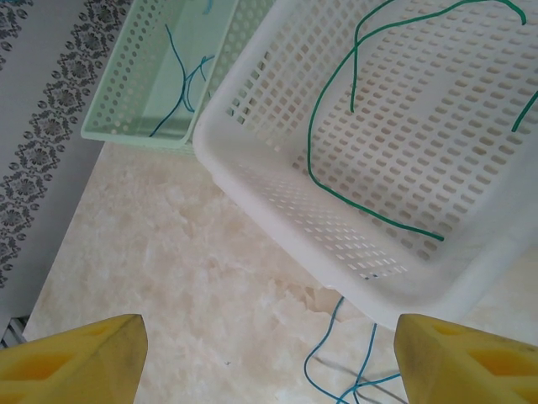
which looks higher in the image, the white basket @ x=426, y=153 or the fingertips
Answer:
the white basket @ x=426, y=153
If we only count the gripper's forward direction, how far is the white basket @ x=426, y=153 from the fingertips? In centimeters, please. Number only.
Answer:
21.2
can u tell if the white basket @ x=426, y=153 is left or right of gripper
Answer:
right
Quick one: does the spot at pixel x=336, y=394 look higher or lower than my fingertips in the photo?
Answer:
lower
